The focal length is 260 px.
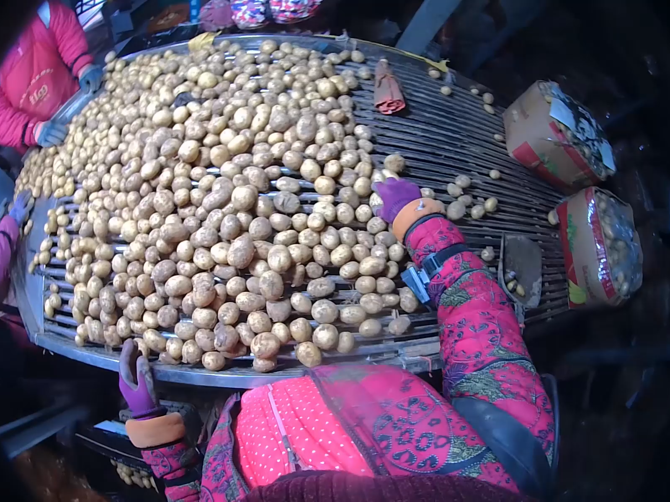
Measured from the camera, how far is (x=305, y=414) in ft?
0.77

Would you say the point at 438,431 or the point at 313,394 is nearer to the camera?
the point at 438,431

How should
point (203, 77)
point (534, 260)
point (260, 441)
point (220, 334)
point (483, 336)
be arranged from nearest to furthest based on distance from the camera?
point (260, 441)
point (483, 336)
point (220, 334)
point (203, 77)
point (534, 260)

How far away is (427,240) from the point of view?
40.2cm

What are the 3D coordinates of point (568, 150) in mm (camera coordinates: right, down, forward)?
(773, -341, 538)

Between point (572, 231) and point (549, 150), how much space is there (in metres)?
0.30

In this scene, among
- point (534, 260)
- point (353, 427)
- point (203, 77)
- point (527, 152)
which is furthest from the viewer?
point (527, 152)

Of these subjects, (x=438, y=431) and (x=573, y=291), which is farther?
(x=573, y=291)

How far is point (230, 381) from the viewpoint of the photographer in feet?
1.29

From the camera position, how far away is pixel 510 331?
239 millimetres

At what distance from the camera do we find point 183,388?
941 mm

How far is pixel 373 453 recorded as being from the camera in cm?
15.2

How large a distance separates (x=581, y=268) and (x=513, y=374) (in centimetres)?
78.2

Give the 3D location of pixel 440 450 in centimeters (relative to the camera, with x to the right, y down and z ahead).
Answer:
(7.3, 14.1, 13.0)

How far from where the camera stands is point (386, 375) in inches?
9.62

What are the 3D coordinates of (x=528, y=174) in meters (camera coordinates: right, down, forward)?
(0.755, -0.307, 0.768)

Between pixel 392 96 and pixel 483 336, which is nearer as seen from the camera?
pixel 483 336

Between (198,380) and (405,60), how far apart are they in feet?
3.66

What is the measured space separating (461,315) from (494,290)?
0.201 ft

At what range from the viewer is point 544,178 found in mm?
765

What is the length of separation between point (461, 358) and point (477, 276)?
135 mm

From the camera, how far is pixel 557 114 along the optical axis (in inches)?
20.59

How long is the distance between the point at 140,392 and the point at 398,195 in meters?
0.56
